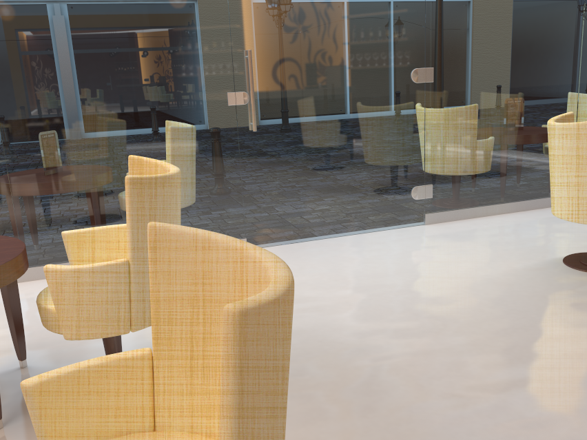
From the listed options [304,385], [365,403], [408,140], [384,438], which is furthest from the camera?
[408,140]

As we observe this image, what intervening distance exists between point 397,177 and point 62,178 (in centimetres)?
268

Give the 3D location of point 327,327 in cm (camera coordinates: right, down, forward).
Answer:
(19, 60, 338)

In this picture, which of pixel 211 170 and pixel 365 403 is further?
pixel 211 170

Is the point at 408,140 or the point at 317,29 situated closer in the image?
the point at 317,29

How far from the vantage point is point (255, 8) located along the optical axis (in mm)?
4583

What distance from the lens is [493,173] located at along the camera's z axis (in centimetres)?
556

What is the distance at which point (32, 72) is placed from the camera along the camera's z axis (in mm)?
4206

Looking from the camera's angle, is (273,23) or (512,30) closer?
(273,23)

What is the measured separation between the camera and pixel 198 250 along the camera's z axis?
1557 mm

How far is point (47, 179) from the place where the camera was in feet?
14.4

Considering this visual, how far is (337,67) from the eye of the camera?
16.0 ft

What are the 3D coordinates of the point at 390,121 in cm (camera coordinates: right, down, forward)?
(82, -83, 513)

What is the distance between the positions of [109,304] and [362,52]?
10.6 feet

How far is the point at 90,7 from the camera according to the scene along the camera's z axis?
13.9ft

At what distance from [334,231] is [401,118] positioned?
111cm

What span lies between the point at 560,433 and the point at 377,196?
3131mm

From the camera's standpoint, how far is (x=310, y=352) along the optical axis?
3080 mm

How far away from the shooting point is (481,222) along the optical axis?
5.44 m

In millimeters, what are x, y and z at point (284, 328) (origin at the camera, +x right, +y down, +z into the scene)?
(-16, 202, 1129)

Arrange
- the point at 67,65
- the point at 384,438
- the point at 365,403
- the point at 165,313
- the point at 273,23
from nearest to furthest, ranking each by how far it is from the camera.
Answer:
the point at 165,313, the point at 384,438, the point at 365,403, the point at 67,65, the point at 273,23

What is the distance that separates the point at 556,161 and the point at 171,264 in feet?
10.4

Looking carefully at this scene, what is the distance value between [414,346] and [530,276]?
1.34m
